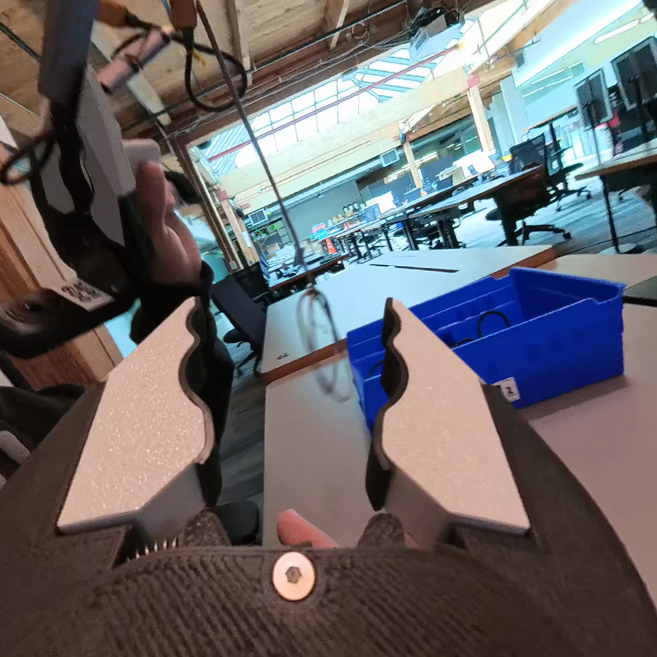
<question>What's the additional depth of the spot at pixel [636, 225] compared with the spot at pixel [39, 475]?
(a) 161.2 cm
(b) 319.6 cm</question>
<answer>b</answer>
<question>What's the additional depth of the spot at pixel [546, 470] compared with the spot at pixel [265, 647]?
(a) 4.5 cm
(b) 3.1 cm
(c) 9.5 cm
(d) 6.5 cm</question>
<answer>b</answer>
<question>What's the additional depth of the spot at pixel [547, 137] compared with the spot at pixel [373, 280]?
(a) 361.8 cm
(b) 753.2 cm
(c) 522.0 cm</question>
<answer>a</answer>
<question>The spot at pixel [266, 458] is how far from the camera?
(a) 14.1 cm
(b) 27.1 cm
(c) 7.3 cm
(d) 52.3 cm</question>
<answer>d</answer>
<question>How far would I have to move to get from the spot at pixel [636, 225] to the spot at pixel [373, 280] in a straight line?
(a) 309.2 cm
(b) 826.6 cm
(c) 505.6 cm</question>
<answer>a</answer>
